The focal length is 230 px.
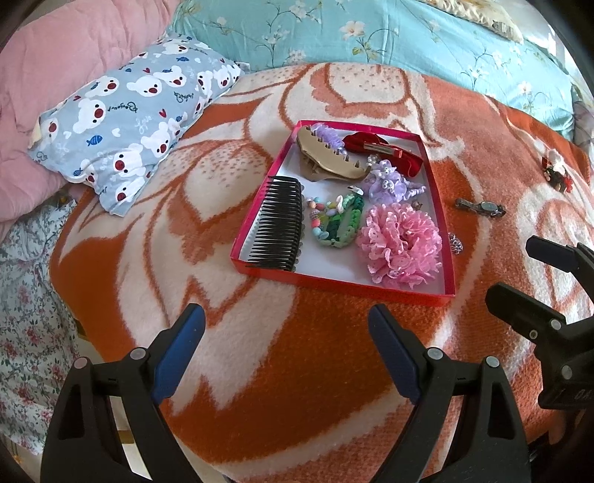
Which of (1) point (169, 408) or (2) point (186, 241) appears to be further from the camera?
(2) point (186, 241)

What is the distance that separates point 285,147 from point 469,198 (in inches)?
11.48

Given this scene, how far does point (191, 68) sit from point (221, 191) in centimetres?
36.7

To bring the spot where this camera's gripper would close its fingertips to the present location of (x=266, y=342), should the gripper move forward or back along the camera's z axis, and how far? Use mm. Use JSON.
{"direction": "forward", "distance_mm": 54}

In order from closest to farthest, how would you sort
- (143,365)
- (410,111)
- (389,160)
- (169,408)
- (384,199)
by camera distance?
(143,365) < (169,408) < (384,199) < (389,160) < (410,111)

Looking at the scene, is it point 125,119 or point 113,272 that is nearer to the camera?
point 113,272

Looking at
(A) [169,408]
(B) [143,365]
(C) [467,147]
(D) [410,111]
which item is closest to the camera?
(B) [143,365]

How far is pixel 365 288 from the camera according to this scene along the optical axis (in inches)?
7.17

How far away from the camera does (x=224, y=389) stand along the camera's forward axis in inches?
6.67

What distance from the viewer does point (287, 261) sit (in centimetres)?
20.9

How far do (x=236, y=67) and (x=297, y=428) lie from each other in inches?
30.96

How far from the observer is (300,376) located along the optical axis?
164 millimetres

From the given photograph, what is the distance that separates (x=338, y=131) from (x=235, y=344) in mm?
353

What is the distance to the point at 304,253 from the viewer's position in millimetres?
234

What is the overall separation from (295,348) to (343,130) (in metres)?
0.341

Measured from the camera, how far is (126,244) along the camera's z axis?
28.3cm

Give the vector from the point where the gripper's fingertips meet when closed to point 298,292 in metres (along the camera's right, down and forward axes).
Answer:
(0.012, 0.011, 0.081)

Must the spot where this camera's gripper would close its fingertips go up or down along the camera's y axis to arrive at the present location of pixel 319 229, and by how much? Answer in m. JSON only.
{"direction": "up", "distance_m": 0.049}

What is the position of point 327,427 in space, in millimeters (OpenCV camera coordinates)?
(32, 144, 134)

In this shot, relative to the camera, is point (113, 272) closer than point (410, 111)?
Yes

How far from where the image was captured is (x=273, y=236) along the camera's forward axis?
233mm

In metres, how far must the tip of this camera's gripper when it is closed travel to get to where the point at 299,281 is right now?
0.077

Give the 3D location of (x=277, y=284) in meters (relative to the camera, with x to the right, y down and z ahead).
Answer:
(-0.008, 0.039, 0.220)

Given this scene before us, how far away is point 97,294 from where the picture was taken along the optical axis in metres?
0.245

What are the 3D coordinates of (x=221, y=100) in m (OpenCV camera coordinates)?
(-0.170, -0.379, 0.507)

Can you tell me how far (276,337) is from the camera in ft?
0.608

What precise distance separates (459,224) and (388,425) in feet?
0.842
